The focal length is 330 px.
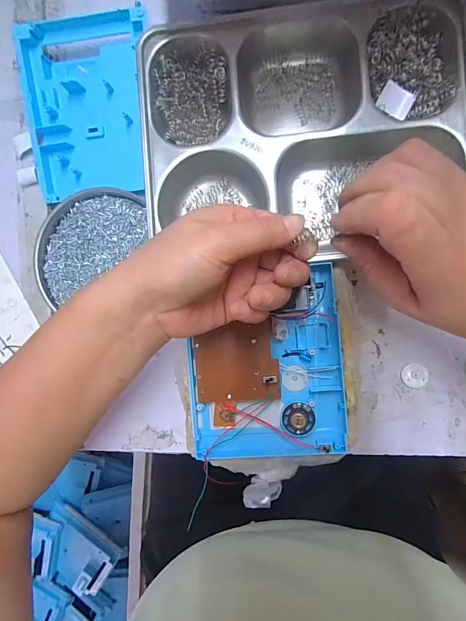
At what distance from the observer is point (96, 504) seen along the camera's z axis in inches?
25.96

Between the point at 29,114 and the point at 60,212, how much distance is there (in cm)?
10.1

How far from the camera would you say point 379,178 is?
0.16 metres

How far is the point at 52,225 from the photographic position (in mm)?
341

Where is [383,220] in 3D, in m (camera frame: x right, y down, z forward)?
(0.068, -0.040, 0.149)

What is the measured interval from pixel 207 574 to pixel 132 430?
0.511 ft

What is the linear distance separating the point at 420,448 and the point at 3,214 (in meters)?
0.48

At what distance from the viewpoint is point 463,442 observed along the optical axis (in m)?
0.30

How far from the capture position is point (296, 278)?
0.667 feet

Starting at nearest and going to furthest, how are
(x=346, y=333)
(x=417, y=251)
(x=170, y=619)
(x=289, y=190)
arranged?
(x=417, y=251), (x=170, y=619), (x=346, y=333), (x=289, y=190)

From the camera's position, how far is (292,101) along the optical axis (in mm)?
329

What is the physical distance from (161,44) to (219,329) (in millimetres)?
261

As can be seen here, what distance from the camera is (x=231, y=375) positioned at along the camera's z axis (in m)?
0.29

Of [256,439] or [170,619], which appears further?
[256,439]

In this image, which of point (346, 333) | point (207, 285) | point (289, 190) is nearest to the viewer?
point (207, 285)

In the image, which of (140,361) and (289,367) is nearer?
(140,361)

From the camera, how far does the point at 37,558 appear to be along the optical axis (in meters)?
0.60

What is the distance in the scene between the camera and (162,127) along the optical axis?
0.32 m

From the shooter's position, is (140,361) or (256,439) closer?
(140,361)

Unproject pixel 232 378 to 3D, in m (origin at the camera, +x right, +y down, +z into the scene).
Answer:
(0.000, 0.061, 0.292)

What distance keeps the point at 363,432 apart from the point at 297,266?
0.20 m

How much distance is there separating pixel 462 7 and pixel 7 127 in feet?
1.42

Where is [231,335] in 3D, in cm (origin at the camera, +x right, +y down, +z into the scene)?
(-0.1, 2.2, 29.2)
